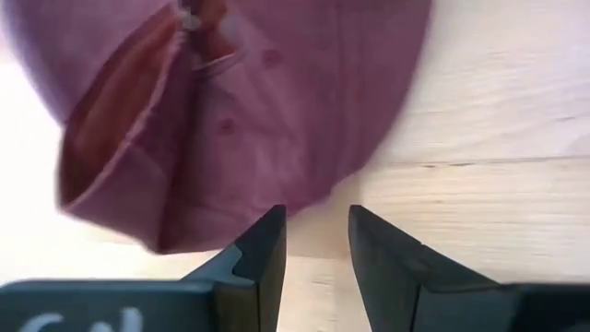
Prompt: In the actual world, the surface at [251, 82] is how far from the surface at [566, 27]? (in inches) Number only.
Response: 5.5

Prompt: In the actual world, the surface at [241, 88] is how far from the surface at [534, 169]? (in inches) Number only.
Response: 5.5

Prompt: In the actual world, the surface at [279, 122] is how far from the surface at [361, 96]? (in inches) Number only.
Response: 1.6

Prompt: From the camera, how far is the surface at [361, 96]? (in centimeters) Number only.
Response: 14.0

